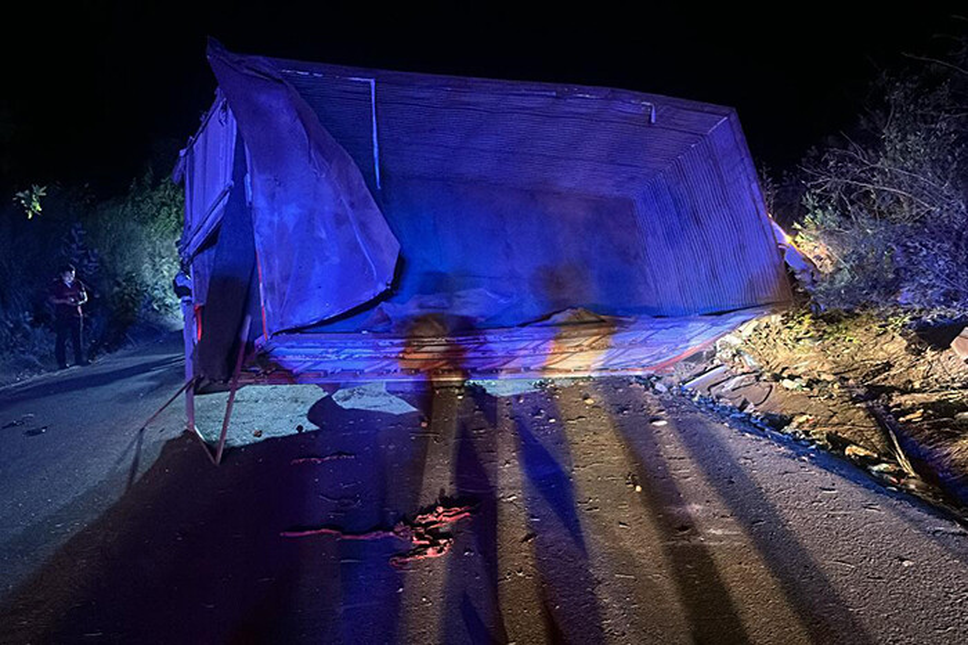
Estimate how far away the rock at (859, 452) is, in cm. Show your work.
Edge pixels: (846, 446), (876, 459)
Real span: about 21.2 cm
Apparent span = sqrt((876 - 846)^2 + (459 - 446)^2) = 33 px
Focal length: about 550 px
Distance from the camera = focal length * real span / apparent span = 550 * 21.2 / 33 = 353.3 cm
